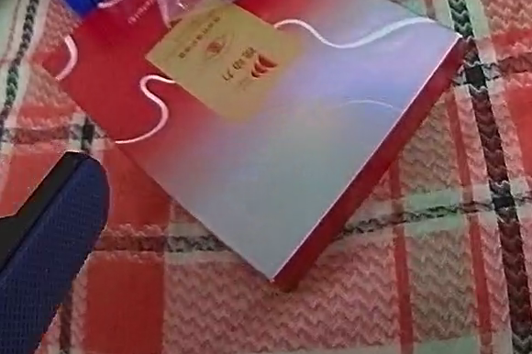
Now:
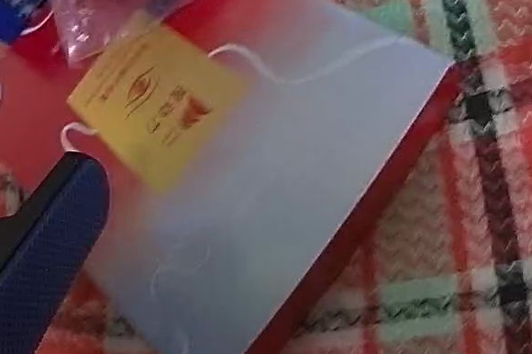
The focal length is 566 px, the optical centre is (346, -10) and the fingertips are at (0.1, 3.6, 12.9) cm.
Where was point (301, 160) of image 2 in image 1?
[345, 104]
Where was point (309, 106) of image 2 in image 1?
[354, 65]
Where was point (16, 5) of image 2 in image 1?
out of view
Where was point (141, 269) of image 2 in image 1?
[213, 185]
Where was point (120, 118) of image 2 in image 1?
[197, 71]
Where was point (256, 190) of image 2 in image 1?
[314, 121]
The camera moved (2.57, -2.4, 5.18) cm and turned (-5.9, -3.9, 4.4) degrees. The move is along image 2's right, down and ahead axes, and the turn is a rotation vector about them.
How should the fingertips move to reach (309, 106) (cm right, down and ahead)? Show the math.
Same point in image 1: (354, 65)
Lens distortion: small
With the camera's turn undone = (354, 65) rotated by (5.9, 3.9, -4.4) degrees = (396, 4)
Parallax in y = 4 − 106 = -102 px
Pixels from centre = 4 − (-10) = 14 px
Depth = (focal length × move down − pixels from centre × move ahead) ÷ parallax = (566 × (-2.4) − 14 × 5.18) ÷ (-102) = (-1358.4 − 72.52) ÷ (-102) = -1430.92 ÷ (-102) = 14.0 cm
Right of the camera = (x − centre x) × depth ÷ focal length = (309 − 346) × 14.0 ÷ 566 = -0.9 cm
Down from the camera = (y − centre y) × depth ÷ focal length = (106 − (-10)) × 14.0 ÷ 566 = 2.9 cm
From the fingertips = (right, down, depth) − fingertips = (-0.9, 2.9, 14.0) − (0.1, 3.6, 12.9) = (-1.0, -0.7, 1.1) cm
If I closed now, would that point be between the fingertips? maybe
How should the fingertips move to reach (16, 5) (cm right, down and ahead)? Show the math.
Same point in image 1: out of view, so can't triangulate
Depth by eye ≈ 17.4 cm
Right of the camera ≈ -11.5 cm
Down from the camera ≈ 0.5 cm
From the fingertips = (right, down, depth) − fingertips = (-11.5, 0.5, 17.4) − (0.1, 3.6, 12.9) = (-11.6, -3.1, 4.5) cm
If I closed now, would that point be between the fingertips? no
